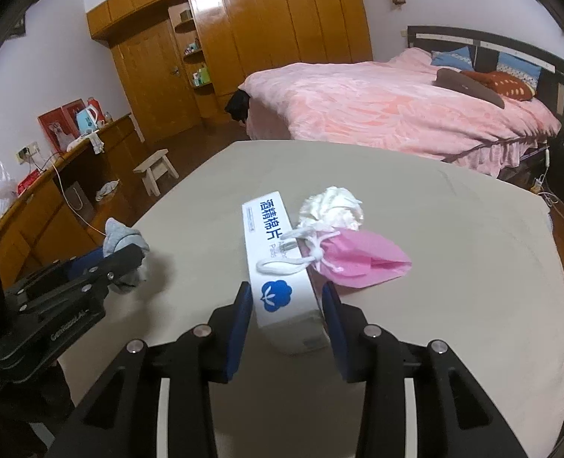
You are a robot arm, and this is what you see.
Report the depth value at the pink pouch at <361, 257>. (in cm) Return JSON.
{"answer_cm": 14.8}
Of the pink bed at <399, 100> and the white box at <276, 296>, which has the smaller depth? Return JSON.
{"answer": "white box"}
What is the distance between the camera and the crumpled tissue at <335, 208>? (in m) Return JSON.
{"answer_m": 0.167}
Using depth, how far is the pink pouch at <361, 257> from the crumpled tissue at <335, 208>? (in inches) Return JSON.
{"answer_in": 1.6}
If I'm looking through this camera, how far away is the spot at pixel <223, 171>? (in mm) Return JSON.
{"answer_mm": 351}
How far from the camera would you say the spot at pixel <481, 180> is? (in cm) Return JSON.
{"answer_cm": 21.1}
